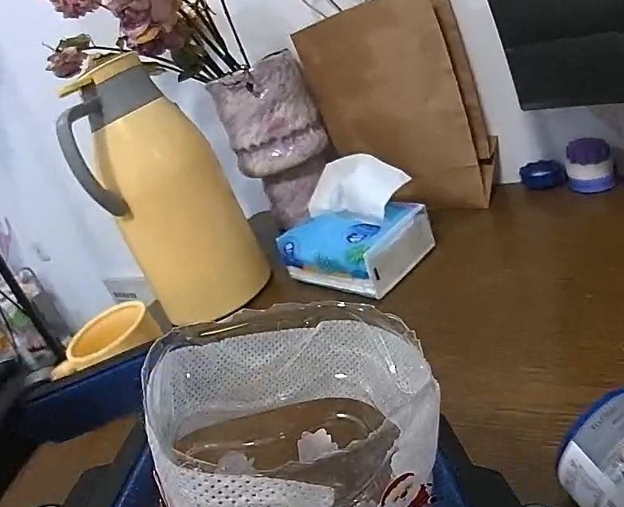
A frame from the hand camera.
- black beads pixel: Not in the image.
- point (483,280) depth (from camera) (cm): 42.7
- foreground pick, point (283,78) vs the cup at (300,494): cup at (300,494)
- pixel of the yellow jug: (173,200)
